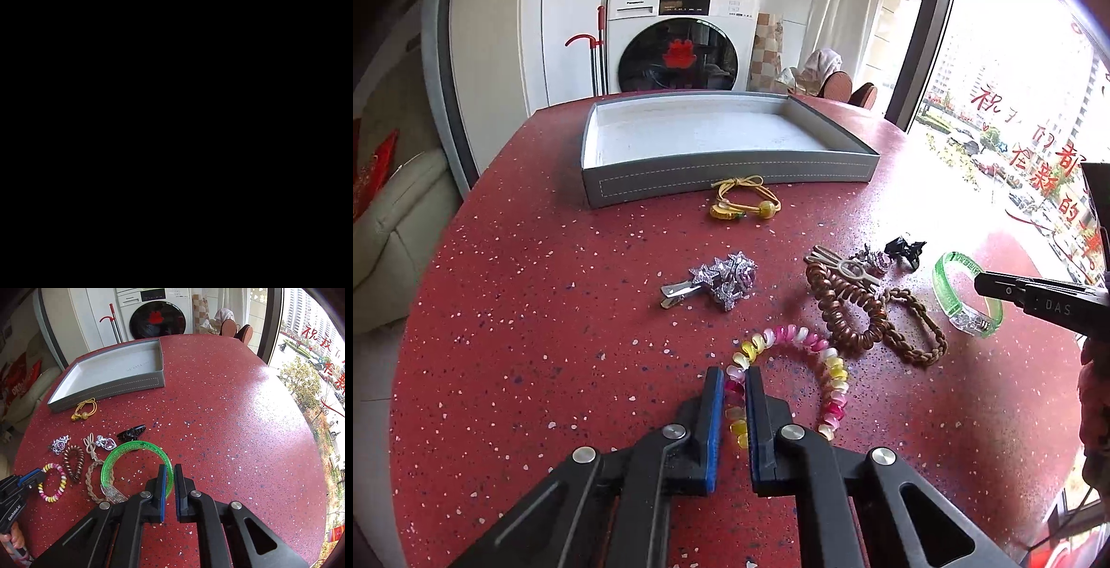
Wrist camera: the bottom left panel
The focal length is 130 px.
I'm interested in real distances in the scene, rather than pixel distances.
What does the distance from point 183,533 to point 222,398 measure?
0.694 ft

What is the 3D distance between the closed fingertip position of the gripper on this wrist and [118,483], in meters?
0.07

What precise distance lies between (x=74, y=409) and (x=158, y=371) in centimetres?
20.3

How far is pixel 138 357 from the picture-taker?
0.32 meters

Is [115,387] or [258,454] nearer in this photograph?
[258,454]

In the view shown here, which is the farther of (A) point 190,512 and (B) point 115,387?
(B) point 115,387

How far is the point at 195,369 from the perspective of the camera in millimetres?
264

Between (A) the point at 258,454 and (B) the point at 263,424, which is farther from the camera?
(B) the point at 263,424

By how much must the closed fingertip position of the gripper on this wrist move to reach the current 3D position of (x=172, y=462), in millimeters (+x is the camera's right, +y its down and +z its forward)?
(4, -3, 33)

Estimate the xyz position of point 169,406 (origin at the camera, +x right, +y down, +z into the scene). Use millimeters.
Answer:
(2, -47, 211)

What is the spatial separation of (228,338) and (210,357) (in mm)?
250

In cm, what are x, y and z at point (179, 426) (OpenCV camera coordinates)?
(1.5, -1.3, 18.8)

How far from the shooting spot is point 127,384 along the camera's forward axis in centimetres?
22.0

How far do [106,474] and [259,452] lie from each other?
19.8cm

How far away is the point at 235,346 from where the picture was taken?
1.126 ft

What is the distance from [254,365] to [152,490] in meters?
0.38

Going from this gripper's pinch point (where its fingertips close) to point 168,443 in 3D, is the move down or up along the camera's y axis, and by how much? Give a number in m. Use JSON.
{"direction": "up", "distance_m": 0.025}

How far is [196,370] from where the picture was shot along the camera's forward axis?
0.26 metres

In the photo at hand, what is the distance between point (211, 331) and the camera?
71.7 cm

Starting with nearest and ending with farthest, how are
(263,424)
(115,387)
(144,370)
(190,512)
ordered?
(190,512), (263,424), (115,387), (144,370)

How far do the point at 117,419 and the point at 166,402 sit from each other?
3.35 inches

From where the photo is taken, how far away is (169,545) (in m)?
0.11

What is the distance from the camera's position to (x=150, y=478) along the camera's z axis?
0.503ft

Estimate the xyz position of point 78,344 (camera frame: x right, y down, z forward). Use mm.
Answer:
(-713, -713, 674)

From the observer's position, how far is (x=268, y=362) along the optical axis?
69.9 cm

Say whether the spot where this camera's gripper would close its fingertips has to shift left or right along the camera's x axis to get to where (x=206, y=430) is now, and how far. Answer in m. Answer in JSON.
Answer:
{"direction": "right", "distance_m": 0.052}

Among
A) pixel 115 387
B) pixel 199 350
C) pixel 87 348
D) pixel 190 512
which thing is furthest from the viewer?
pixel 87 348
